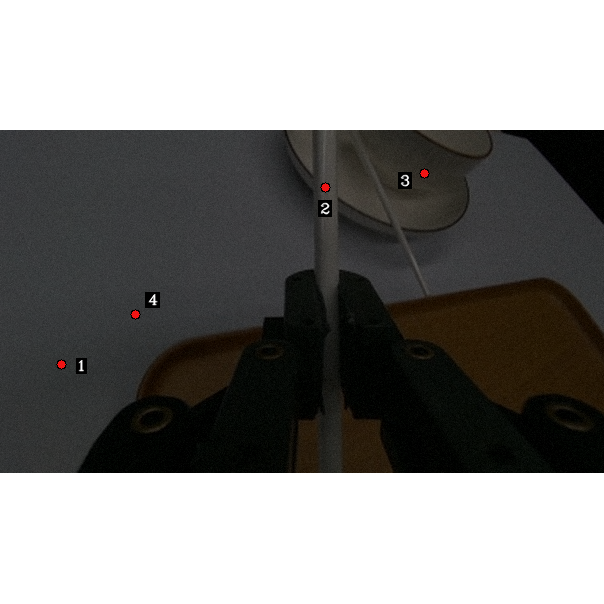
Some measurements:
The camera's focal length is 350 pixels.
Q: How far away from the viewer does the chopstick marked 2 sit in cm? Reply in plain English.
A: Looks like 10.3 centimeters.
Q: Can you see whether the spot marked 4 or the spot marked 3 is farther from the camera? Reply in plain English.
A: The farther one is the spot marked 3.
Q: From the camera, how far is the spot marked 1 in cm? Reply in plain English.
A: Its depth is about 16.2 centimeters.
